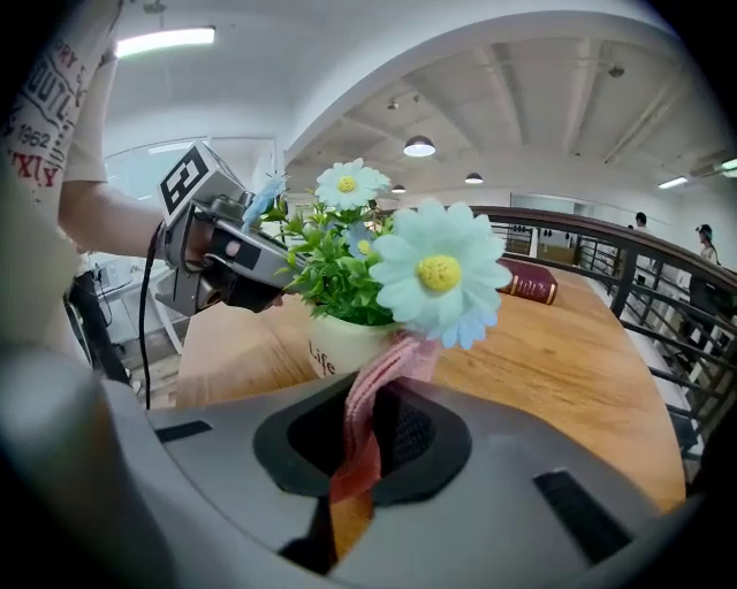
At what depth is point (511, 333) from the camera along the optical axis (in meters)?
0.203

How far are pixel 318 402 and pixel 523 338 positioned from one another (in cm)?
26.2

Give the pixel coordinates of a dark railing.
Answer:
(646, 269)

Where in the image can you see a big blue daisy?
(437,275)

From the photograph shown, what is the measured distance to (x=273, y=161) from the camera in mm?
1958

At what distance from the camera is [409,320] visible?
0.086 metres

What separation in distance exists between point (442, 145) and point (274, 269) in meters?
5.686

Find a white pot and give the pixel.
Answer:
(337,343)

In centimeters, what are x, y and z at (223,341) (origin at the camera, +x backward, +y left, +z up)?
(-21.2, 21.9, -7.8)

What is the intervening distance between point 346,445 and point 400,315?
8.6cm

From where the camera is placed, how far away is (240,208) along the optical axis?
5.70 inches

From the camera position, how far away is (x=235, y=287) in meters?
0.154

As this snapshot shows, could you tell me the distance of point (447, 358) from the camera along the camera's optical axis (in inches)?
7.03

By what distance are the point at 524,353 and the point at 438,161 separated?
21.197 ft

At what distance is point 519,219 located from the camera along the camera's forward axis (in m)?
0.600

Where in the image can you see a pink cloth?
(396, 360)

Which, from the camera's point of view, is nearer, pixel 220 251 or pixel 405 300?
pixel 405 300

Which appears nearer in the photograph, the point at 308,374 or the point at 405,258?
the point at 405,258

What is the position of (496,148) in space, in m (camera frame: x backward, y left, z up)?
(-3.395, -3.543, 3.923)

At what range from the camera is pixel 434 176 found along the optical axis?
4.944m

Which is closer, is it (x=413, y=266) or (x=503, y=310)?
(x=413, y=266)
